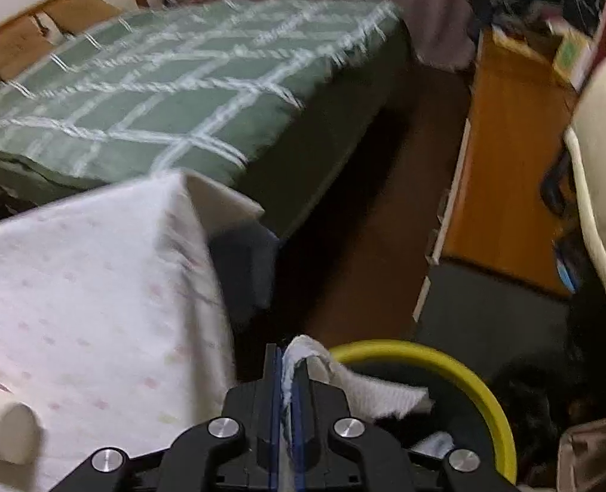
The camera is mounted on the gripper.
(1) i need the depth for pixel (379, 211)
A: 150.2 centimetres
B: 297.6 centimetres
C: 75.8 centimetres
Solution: A
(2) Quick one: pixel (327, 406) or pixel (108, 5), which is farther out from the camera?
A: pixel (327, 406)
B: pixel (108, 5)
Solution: B
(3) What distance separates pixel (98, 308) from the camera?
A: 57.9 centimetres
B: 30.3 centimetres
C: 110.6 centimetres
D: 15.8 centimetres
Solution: B
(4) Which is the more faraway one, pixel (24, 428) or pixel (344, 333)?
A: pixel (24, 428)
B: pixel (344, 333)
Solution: B
